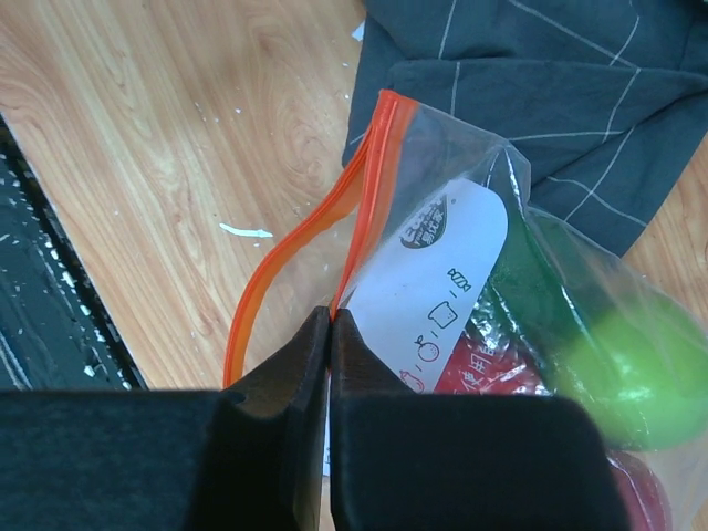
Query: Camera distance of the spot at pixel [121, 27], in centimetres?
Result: About 25.9 cm
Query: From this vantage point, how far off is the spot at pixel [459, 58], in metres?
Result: About 0.209 m
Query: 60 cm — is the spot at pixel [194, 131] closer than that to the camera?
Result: Yes
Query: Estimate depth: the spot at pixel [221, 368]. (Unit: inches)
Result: About 11.1 in
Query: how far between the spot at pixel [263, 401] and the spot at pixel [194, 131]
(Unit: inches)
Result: About 9.1 in
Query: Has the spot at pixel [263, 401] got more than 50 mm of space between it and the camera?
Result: Yes
